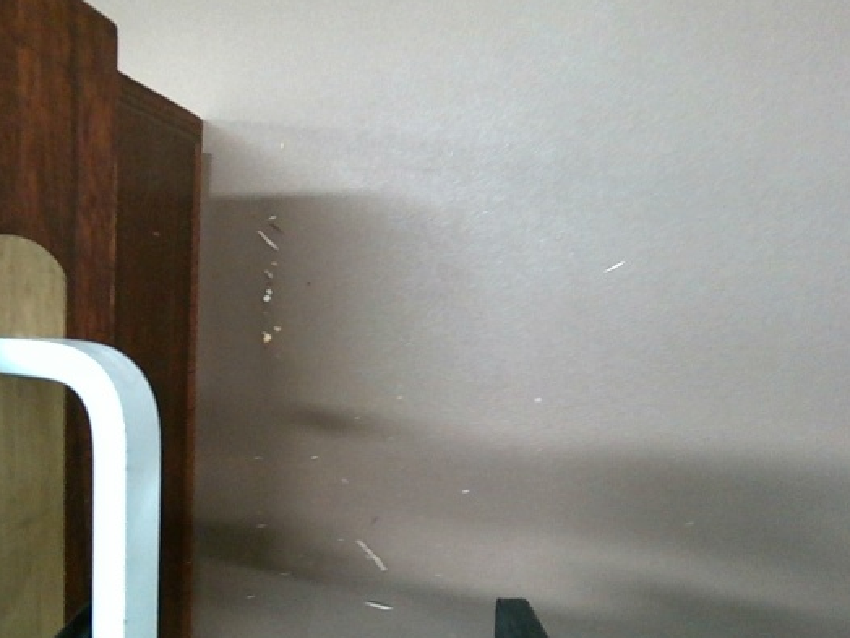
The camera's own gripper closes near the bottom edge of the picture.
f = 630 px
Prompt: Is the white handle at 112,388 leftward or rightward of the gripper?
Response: Left.

